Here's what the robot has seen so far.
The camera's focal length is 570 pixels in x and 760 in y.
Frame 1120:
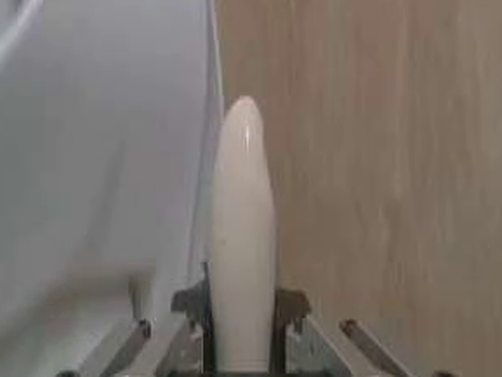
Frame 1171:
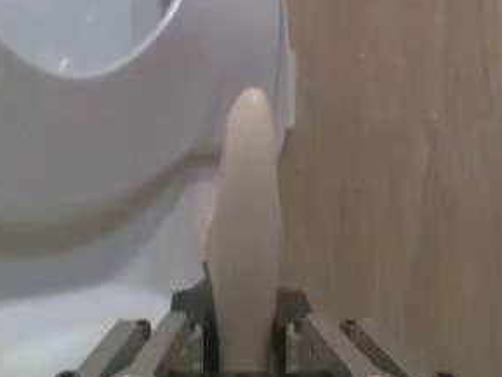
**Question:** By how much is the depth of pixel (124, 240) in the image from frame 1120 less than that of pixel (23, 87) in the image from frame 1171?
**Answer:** 0.054 m.

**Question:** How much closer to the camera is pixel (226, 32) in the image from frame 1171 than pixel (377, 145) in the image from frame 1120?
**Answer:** 0.154 m.

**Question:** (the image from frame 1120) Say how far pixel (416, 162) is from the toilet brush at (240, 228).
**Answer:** 0.406 m.

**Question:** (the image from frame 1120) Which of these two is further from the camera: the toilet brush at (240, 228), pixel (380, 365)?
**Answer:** The toilet brush at (240, 228).

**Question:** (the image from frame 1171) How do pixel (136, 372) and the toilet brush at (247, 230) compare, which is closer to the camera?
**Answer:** Pixel (136, 372).

